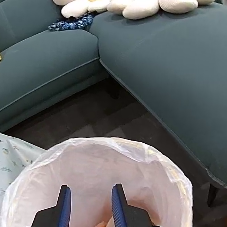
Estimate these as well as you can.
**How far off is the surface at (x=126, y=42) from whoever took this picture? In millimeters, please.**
739 mm

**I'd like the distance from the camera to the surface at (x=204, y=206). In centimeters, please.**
64.4 cm

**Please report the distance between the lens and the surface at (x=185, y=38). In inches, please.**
24.6 in

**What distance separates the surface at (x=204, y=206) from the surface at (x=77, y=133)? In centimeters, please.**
66.6 cm

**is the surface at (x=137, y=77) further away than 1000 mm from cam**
no

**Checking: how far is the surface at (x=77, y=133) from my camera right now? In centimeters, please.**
103.8 cm

